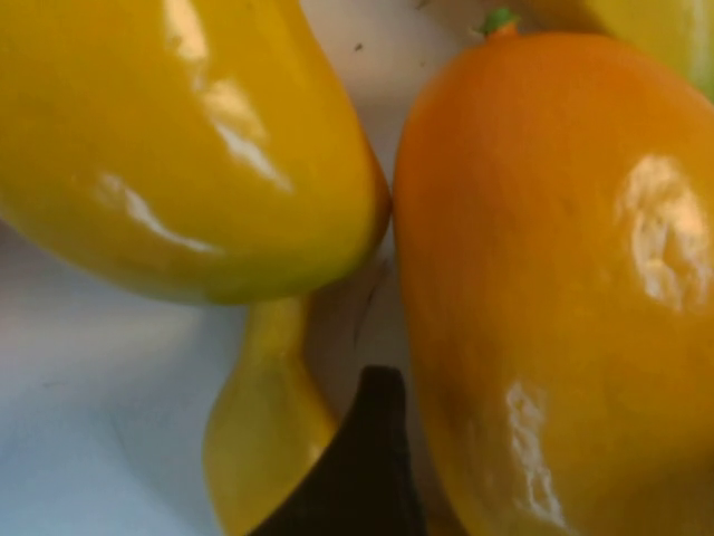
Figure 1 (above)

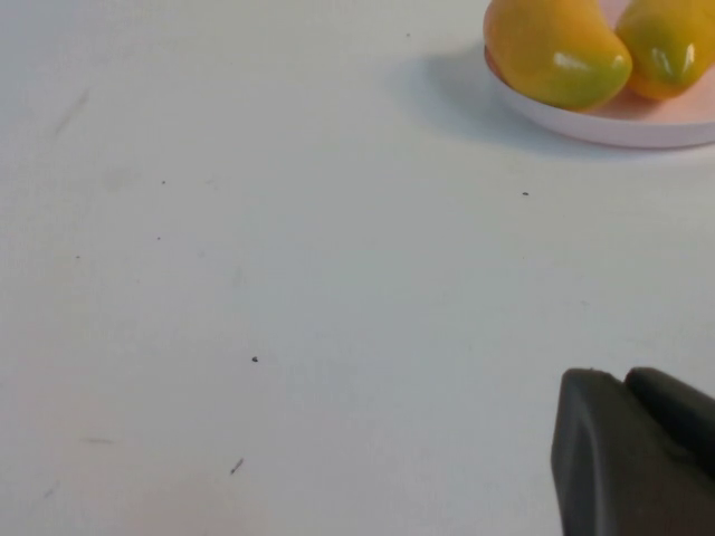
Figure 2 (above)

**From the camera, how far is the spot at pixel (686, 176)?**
0.303 m

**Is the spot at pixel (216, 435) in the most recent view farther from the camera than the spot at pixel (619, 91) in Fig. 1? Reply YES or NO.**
YES

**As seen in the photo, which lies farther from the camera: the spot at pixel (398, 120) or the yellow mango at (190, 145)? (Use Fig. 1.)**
The spot at pixel (398, 120)

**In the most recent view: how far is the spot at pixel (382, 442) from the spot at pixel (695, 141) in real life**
0.227 m

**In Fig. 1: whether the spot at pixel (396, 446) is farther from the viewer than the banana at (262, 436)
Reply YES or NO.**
NO

